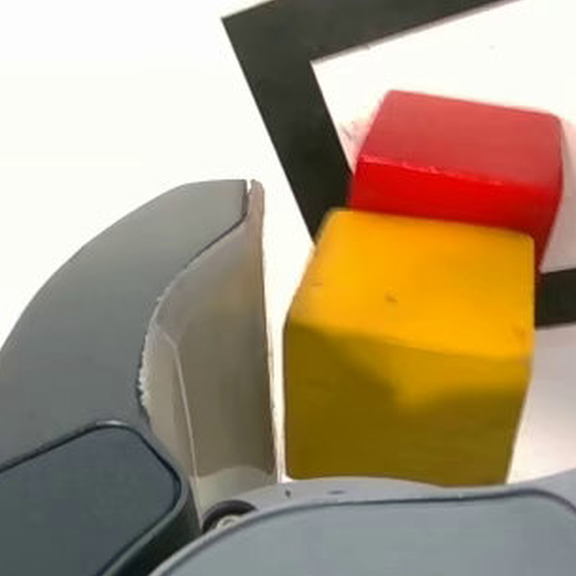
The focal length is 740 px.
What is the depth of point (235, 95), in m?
0.192
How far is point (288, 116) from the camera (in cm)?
19.0
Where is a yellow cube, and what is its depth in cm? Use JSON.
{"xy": [408, 354], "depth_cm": 11.7}
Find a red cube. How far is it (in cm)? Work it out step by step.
Pixel: (461, 163)
Endpoints: (364, 134), (561, 195)
Size in the image = sqrt((561 - 364)^2 + (195 - 134)^2) = 206 px
Physical size: about 4.1 cm
Distance from the camera = focal length * physical size / size in the image = 740 * 4.1 / 206 = 14.7 cm
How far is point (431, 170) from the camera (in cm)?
14.4
